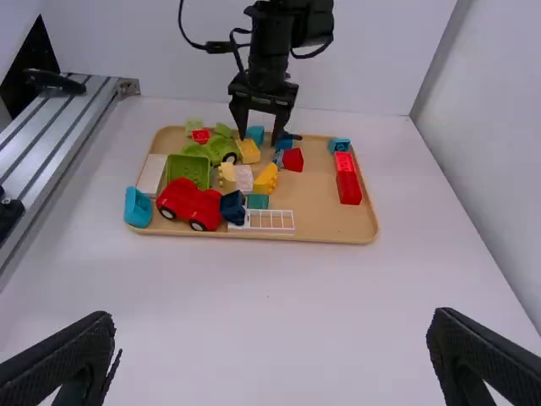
Are the gripper fingertips closer than 10 inches to the wooden tray at (325,222)? Format: JSON

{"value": false}

